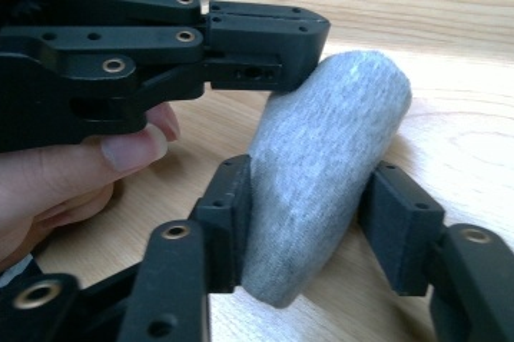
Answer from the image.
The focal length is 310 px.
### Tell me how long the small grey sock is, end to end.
around 0.071 m

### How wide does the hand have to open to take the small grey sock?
around 0.035 m

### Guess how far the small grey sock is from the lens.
around 0.082 m

